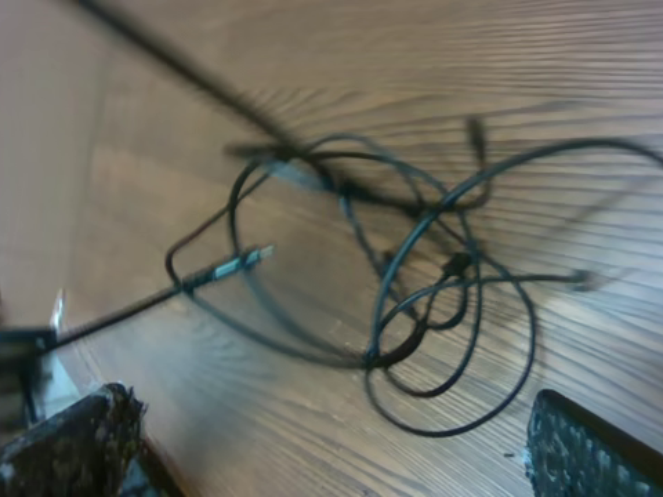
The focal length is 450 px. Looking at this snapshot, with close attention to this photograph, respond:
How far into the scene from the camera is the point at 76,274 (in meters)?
0.860

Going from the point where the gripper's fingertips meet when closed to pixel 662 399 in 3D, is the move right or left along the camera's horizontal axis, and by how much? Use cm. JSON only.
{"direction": "right", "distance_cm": 17.6}

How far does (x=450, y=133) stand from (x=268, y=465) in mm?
355

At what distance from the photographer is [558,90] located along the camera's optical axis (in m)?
0.287

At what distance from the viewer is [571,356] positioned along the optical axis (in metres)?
0.267

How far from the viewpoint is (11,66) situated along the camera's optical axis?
76.0 cm

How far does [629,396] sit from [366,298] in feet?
0.640

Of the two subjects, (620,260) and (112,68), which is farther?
(112,68)

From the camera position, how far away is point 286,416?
0.432 m

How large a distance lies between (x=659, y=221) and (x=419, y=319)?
0.547 feet

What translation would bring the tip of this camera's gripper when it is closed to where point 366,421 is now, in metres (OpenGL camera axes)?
(0.027, -0.108, -0.272)

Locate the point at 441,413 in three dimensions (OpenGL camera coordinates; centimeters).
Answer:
(8.0, -11.9, -32.2)

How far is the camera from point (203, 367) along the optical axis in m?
0.537

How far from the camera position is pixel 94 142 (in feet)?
2.829

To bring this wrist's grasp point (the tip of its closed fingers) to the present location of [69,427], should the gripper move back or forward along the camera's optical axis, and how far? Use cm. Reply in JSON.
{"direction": "back", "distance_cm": 2.2}

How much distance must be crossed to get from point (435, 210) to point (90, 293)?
2.278ft

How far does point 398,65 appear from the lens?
379mm

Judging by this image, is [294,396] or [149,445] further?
[149,445]

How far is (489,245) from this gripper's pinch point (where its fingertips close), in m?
0.243

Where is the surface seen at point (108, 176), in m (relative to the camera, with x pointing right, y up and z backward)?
(-0.396, 0.129, -0.800)

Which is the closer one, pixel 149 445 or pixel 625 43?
pixel 625 43

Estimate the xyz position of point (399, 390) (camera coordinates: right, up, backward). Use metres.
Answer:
(0.053, -0.110, -0.348)

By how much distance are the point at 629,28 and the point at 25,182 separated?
3.009 feet

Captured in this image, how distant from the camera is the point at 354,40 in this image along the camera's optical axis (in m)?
0.416

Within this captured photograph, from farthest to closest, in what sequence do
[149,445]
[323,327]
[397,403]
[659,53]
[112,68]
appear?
[112,68], [149,445], [323,327], [397,403], [659,53]

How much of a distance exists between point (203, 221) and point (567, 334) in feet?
1.415

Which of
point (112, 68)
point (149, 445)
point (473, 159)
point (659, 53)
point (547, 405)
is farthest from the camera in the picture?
point (112, 68)
